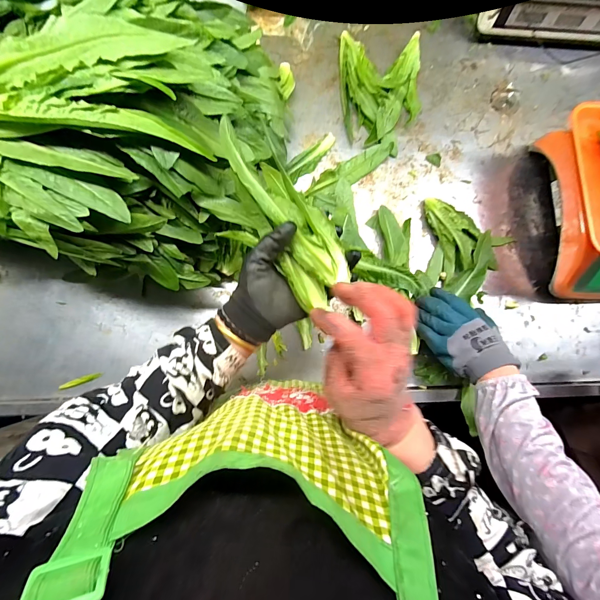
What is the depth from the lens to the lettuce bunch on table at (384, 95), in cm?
54.8
